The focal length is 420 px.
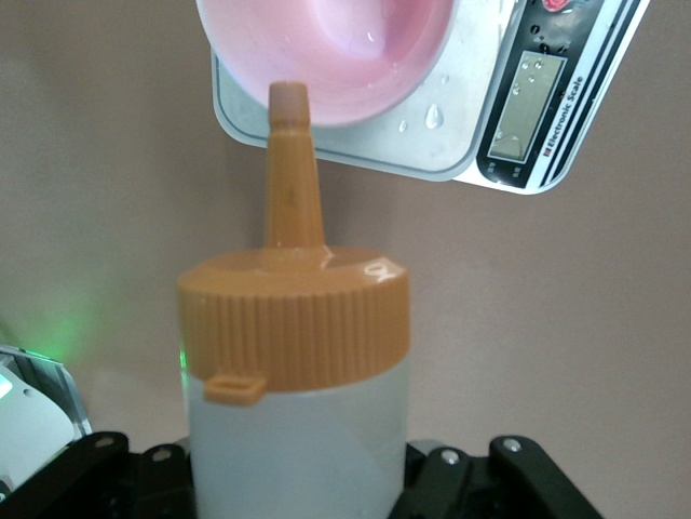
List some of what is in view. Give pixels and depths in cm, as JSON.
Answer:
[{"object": "scale", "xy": [431, 114], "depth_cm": 21.0}, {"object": "pink cup", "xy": [329, 49], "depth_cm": 19.1}, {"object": "bottle", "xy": [297, 442], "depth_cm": 7.8}]

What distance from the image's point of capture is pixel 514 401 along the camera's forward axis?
0.366m

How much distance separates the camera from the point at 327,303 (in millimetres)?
75

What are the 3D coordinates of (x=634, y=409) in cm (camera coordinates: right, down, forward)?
(23.8, 12.3, 34.4)

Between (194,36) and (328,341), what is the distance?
0.240 m

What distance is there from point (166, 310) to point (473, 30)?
337mm

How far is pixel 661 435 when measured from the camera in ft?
1.165

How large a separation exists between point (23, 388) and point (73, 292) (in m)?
0.190

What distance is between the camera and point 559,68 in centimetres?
20.2

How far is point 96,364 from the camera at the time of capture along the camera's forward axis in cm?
46.2

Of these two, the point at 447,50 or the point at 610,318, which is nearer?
the point at 447,50

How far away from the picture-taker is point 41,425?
0.496 meters

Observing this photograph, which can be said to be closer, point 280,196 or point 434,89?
point 280,196

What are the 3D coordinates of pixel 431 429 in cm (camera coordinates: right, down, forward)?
(8.2, 16.6, 41.0)

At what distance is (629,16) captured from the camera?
18.7 cm

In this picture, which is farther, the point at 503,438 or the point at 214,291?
the point at 503,438

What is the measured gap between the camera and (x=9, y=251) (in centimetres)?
38.2

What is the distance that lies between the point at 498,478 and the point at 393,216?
20.4 centimetres
